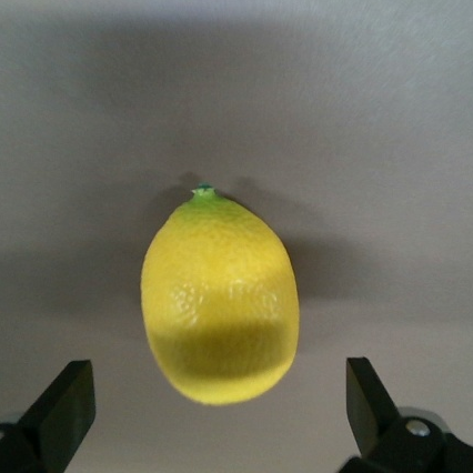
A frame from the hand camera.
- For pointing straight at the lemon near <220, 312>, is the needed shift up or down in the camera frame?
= up
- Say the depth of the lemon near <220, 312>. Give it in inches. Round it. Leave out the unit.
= 6
